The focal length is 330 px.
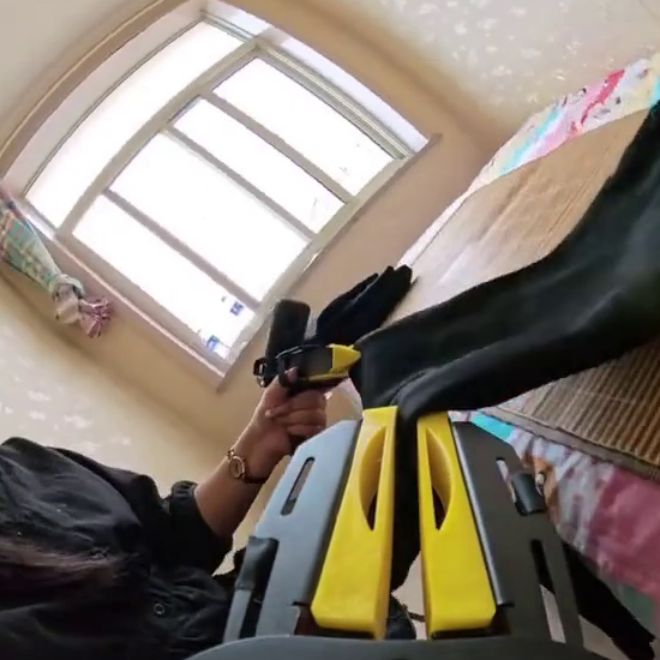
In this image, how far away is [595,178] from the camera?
0.458 meters

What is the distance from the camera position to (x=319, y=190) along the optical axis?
1.966 meters

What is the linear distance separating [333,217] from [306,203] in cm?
18.4

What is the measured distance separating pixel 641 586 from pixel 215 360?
188.3 centimetres

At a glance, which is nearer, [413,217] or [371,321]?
[371,321]

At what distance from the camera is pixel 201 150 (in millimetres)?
1879

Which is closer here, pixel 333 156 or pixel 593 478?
pixel 593 478

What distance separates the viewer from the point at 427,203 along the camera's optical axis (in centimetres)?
178.4

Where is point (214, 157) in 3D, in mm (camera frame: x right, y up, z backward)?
(-704, 1035, -1886)

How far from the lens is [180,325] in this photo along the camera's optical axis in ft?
5.933

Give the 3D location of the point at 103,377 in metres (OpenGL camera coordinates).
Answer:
(-1.130, -0.163, -1.494)

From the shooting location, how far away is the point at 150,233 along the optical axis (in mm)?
1849

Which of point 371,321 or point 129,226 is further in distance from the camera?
point 129,226

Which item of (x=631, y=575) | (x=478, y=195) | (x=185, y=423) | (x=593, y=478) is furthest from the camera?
(x=185, y=423)

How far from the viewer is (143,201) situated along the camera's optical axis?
6.127 feet

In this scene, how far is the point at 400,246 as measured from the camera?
1772 millimetres

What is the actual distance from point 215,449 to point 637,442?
1.808 metres

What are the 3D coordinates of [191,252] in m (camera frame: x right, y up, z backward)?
(-0.780, 0.456, -1.860)

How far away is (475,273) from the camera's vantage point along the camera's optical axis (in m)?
0.611

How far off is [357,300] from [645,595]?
884mm

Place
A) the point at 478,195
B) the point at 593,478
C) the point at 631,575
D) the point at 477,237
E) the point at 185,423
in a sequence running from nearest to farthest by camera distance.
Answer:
the point at 631,575 < the point at 593,478 < the point at 477,237 < the point at 478,195 < the point at 185,423

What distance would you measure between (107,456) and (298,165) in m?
1.755

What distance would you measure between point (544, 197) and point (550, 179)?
10.2cm
